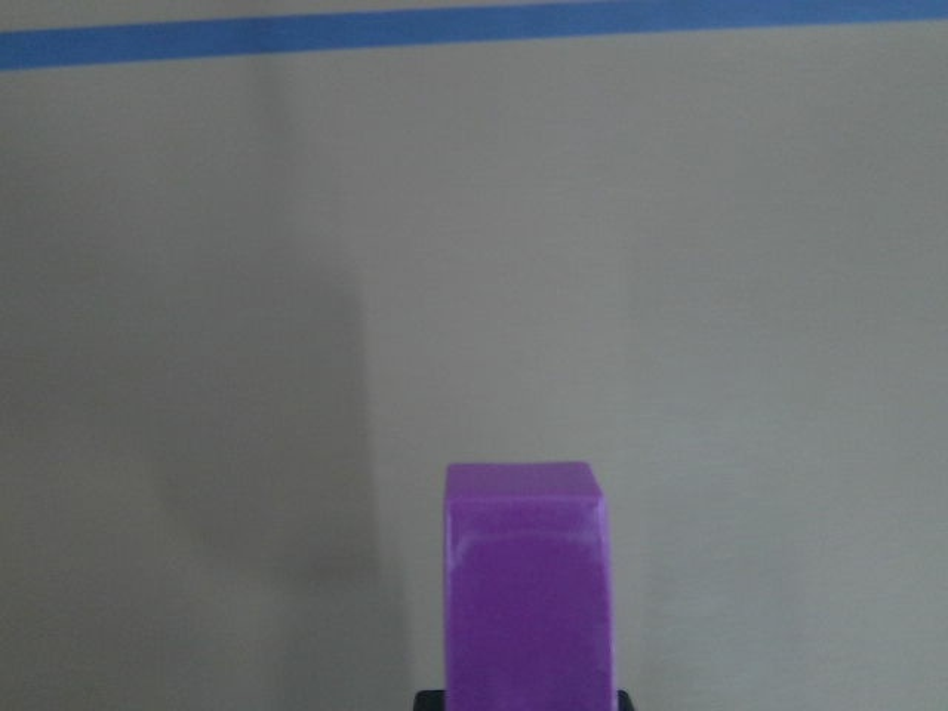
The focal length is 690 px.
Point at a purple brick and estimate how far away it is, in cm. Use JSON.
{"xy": [528, 603], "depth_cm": 13.1}
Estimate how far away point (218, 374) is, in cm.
21.6
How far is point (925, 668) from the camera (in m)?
0.27
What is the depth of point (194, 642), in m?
0.23
